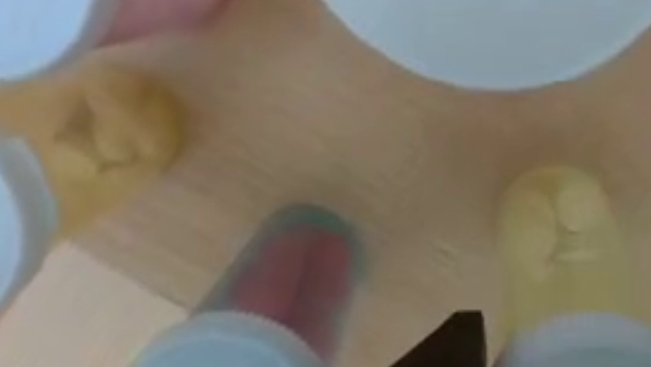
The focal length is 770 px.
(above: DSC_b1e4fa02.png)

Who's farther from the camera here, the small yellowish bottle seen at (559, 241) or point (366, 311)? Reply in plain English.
It's point (366, 311).
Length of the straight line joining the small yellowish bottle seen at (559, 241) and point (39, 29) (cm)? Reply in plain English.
Around 7.6 centimeters.
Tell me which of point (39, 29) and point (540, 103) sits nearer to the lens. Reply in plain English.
Closer: point (39, 29)
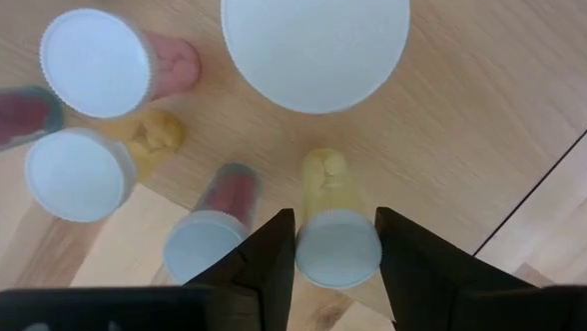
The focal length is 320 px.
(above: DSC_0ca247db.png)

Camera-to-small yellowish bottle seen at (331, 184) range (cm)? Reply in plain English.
The small yellowish bottle seen at (331, 184) sits about 11.7 centimeters away.
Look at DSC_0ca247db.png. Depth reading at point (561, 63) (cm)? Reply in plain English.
The camera is 14.5 centimeters from point (561, 63).
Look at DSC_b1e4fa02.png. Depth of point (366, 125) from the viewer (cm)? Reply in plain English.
Roughly 15.2 centimeters.
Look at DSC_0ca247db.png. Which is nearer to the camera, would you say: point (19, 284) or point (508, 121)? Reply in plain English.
Point (508, 121).
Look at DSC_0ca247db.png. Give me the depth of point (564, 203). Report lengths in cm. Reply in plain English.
Around 21.7 centimeters.
